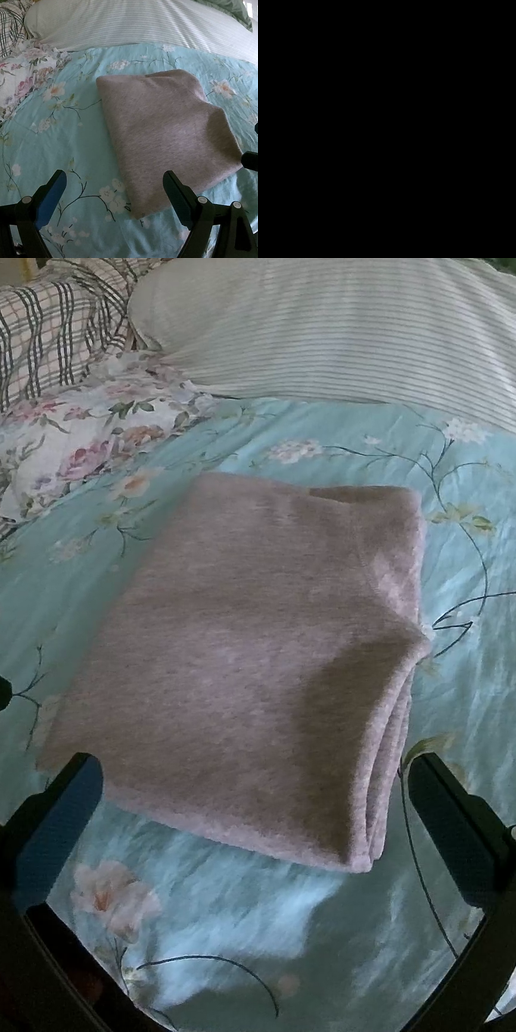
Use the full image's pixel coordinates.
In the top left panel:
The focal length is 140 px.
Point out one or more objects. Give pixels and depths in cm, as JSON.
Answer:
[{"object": "striped white pillow", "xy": [139, 18], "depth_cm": 43.7}, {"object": "light-blue floral sheet", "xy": [64, 140], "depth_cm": 27.0}, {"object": "pinkish-grey garment", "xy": [164, 127], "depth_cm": 23.4}, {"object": "crumpled floral cloth", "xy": [13, 82], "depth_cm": 33.8}]

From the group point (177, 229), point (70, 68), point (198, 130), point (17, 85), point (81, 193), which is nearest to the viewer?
point (177, 229)

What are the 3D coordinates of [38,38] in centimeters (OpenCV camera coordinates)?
(-44.3, -47.3, 46.7)

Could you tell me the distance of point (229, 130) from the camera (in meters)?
0.210

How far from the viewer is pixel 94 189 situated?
20.3cm

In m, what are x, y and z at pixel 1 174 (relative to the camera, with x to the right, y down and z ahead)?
(-0.300, 0.108, 0.206)

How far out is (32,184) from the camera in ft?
0.663

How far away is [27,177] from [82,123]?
175mm

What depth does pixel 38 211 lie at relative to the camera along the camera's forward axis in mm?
54

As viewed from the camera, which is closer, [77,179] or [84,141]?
[77,179]

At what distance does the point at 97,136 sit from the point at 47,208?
21.0cm

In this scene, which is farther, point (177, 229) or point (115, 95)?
point (115, 95)

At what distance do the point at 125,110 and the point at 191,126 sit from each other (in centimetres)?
12.7

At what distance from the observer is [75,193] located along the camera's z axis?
0.197 m

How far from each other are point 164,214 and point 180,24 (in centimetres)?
67.0

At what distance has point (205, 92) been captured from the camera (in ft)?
1.202

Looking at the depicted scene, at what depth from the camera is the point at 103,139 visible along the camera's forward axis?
0.267 meters

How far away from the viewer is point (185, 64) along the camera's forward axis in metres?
0.449
